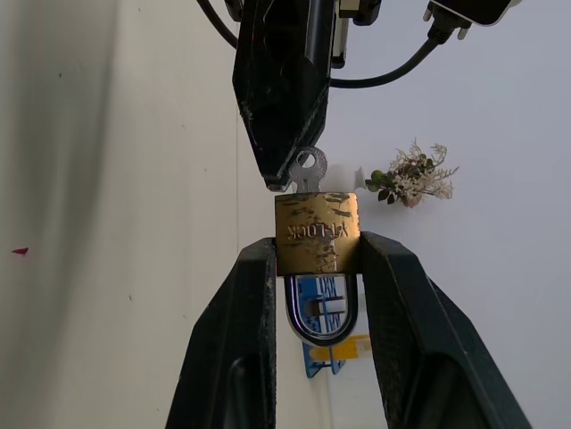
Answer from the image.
Straight-line distance, pixel (365, 258) to the key at pixel (309, 170)? (Unit: centimeters) Roughly is fine. 3
Give me the depth of pixel (365, 258). (Unit: centimeters) Roughly is fine. 9
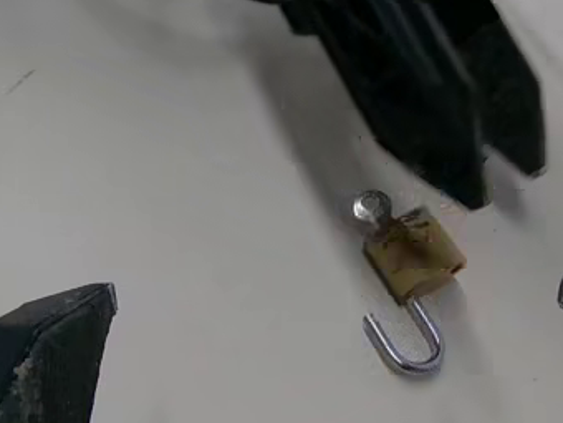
Straight-line distance, pixel (211, 176) to the padlock at pixel (413, 259)? (Unit: centimeters) Roughly is fine. 7
Give me the depth of pixel (204, 60). (Unit: centimeters) Roughly is fine. 25
